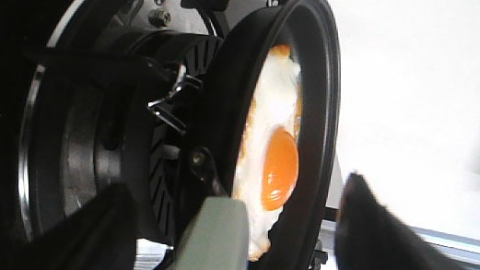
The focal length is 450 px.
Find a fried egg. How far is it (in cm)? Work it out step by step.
Position in the image: (271, 150)
Edge pixels: (257, 259), (278, 46)
Size in pixels = √((278 − 257)² + (259 − 46)²) = 214 px
Real size ≈ 11.2 cm
Depth = focal length × real size ÷ size in pixels = 450 × 11.2 ÷ 214 = 23.6 cm
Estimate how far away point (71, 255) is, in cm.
8.0
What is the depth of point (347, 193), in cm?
11.4
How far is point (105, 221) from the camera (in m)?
0.09
